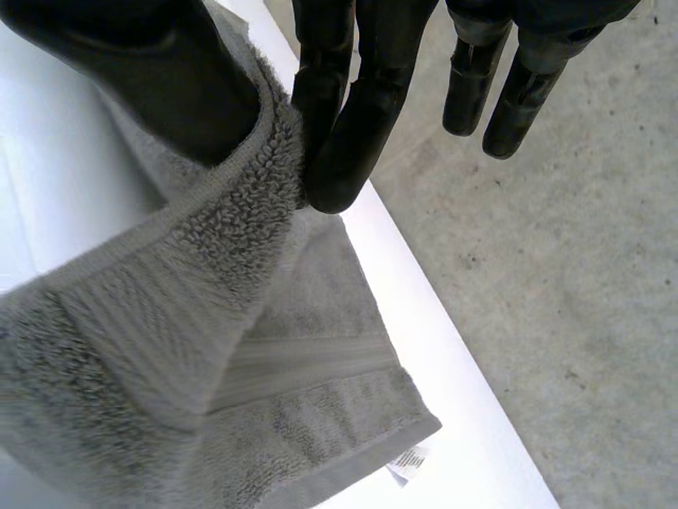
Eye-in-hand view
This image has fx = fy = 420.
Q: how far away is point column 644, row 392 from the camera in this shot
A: 516 millimeters
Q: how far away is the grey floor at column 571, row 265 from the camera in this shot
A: 561 millimeters
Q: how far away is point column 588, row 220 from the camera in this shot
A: 551 millimeters
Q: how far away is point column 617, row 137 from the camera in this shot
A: 535 millimeters
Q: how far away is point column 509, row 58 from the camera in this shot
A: 608 millimeters
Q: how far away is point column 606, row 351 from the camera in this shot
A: 538 millimeters
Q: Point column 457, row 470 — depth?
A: 422 millimeters
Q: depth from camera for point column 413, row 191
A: 684 millimeters
